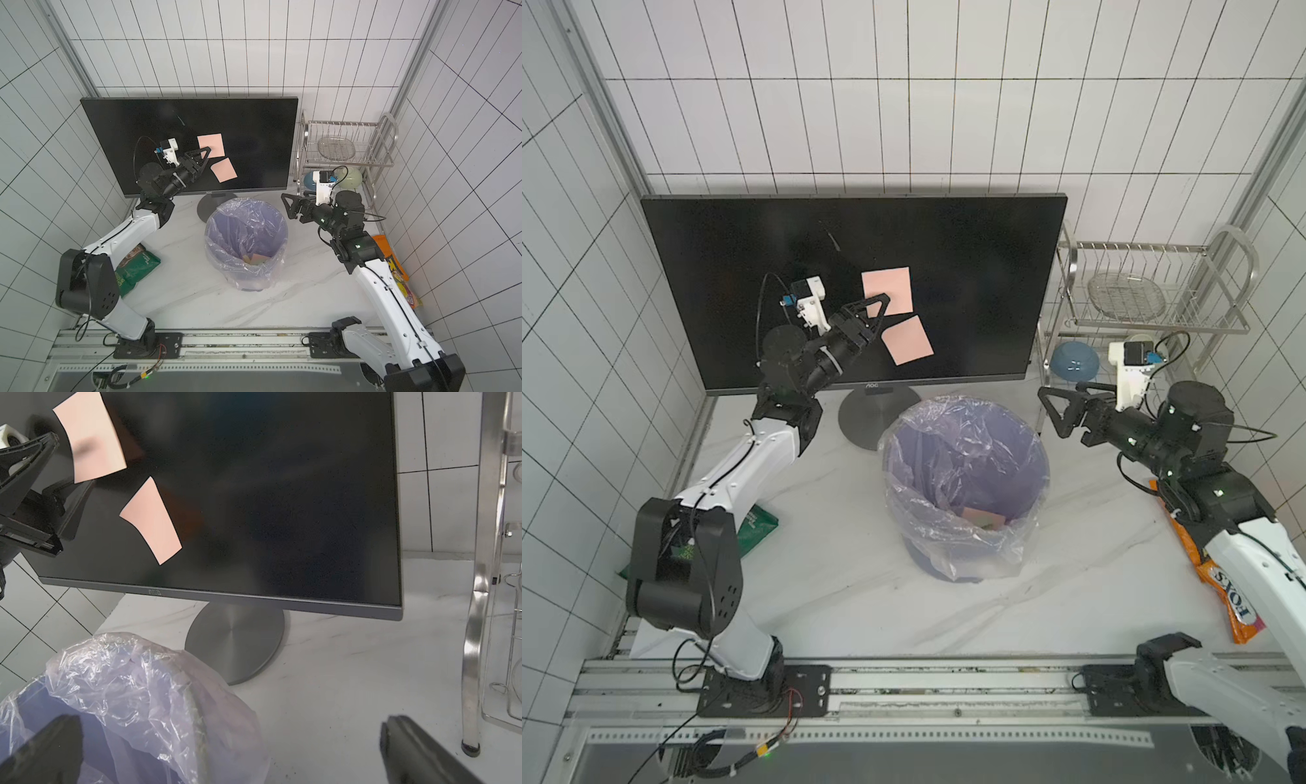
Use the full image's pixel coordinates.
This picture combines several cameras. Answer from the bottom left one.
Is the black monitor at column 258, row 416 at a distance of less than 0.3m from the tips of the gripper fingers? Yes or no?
Yes
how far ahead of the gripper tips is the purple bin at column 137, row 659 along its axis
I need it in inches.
4.7in more.
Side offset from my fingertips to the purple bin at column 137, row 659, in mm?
My estimate is 76mm to the left.
